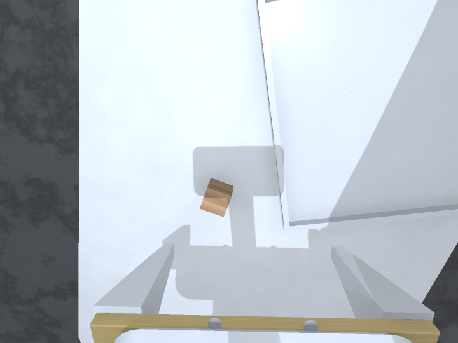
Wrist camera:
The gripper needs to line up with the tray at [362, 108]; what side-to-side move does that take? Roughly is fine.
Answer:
right by 0.08 m
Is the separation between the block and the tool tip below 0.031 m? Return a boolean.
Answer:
false
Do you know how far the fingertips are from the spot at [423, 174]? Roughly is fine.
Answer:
0.14 m
